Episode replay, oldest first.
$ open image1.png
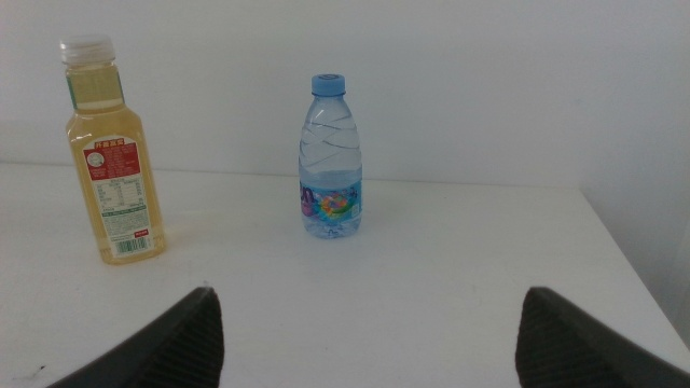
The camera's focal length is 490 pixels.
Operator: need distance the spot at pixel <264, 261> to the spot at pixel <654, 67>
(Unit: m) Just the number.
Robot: 0.474
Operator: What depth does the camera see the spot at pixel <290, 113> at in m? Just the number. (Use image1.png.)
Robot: 0.626
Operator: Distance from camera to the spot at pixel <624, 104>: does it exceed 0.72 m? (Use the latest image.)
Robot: no
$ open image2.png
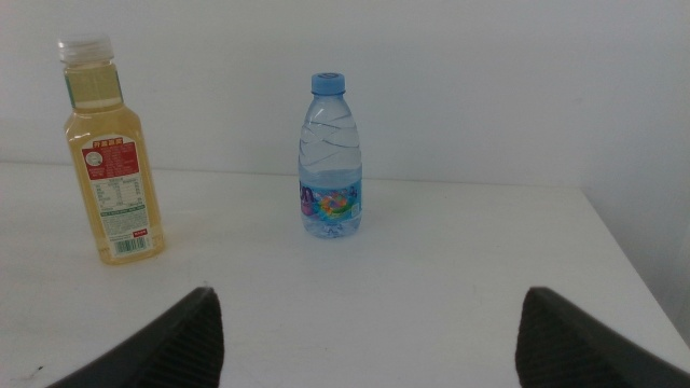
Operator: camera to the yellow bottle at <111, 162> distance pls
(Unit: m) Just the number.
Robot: 0.420
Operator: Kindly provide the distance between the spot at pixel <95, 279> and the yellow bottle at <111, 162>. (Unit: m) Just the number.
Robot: 0.110
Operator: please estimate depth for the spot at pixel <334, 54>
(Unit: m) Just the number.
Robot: 0.582
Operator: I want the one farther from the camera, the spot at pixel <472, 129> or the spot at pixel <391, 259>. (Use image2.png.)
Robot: spot at pixel <472, 129>
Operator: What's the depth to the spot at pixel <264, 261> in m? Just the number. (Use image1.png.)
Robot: 0.472
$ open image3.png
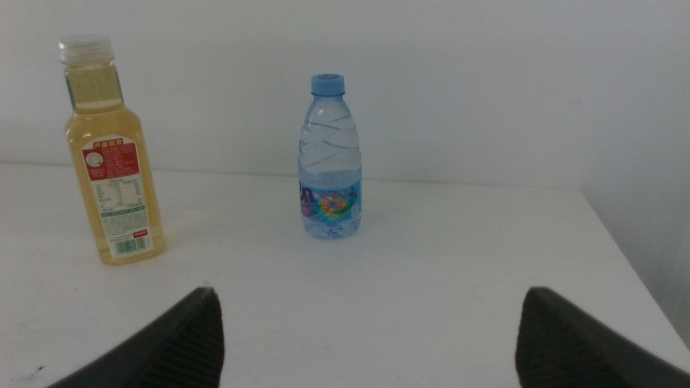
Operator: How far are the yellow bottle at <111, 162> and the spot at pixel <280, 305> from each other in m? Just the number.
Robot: 0.190
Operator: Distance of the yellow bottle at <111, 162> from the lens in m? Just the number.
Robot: 0.421
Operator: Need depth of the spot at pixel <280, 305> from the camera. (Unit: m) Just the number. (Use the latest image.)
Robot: 0.413
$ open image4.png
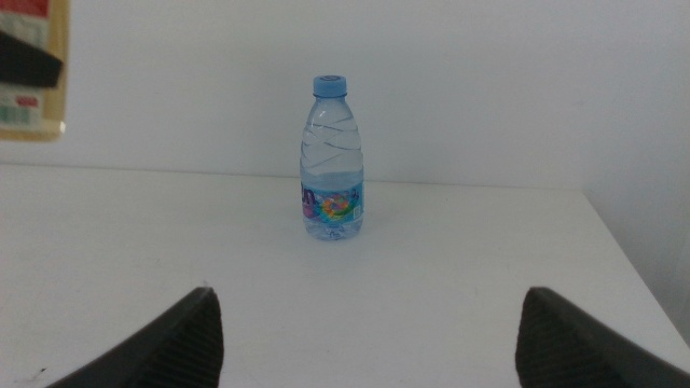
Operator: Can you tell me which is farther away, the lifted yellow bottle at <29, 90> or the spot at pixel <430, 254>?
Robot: spot at pixel <430, 254>
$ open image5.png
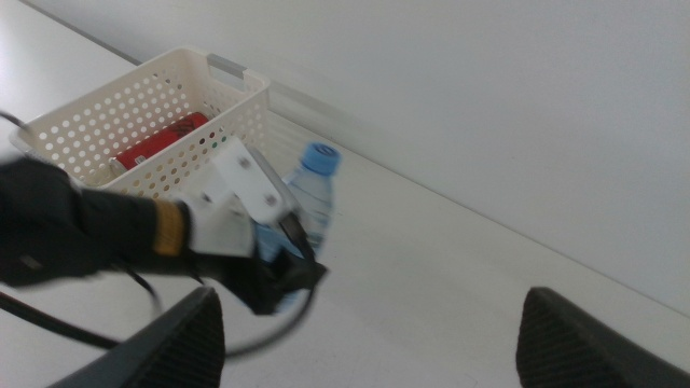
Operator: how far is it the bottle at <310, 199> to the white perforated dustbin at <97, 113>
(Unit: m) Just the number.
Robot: 0.386
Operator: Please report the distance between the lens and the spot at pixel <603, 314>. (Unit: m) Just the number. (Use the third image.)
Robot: 0.399
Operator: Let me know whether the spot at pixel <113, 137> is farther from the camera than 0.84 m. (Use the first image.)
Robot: no
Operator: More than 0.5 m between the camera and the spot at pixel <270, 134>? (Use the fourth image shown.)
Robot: yes
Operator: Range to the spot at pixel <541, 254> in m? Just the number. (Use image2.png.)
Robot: 0.485
